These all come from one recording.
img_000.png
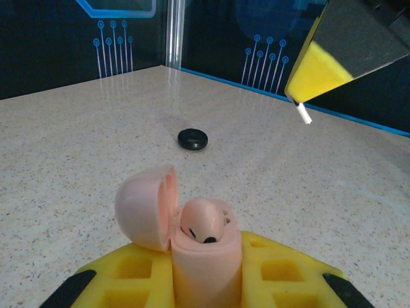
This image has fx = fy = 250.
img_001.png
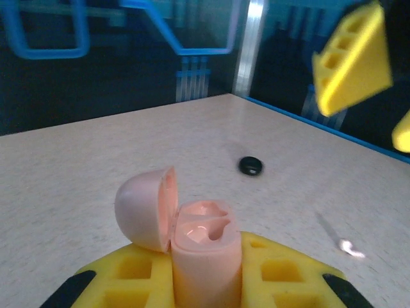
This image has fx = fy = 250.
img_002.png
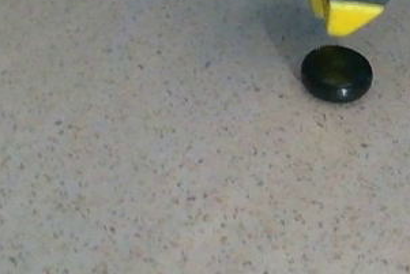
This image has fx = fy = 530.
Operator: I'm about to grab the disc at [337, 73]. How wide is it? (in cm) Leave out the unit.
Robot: 4.9
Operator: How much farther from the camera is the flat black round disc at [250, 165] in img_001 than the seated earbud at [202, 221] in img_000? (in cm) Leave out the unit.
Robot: 39.2
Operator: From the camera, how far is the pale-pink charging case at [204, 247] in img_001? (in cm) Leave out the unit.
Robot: 6.3
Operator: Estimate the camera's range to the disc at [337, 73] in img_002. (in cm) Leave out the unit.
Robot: 35.3
